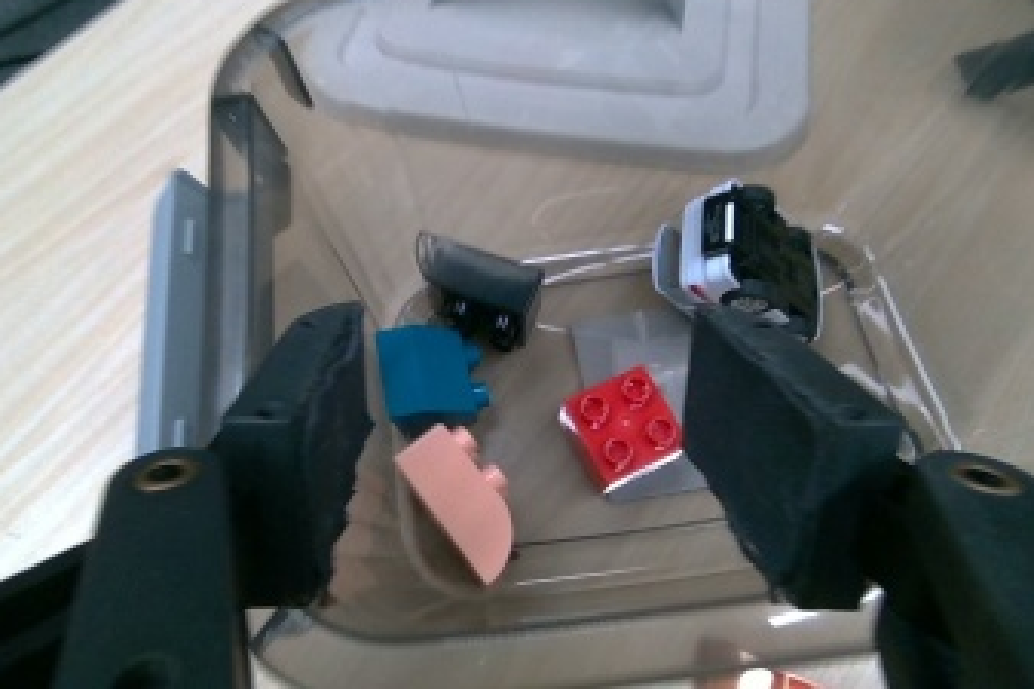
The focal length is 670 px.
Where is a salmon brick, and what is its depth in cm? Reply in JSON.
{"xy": [460, 497], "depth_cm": 20.4}
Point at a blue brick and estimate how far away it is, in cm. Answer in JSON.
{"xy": [426, 375], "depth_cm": 22.6}
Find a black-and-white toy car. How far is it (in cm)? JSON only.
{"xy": [741, 255], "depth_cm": 21.1}
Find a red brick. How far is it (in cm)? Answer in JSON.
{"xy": [619, 421], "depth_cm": 22.4}
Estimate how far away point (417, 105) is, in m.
0.308
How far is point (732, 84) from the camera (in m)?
0.302
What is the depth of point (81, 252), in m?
0.298
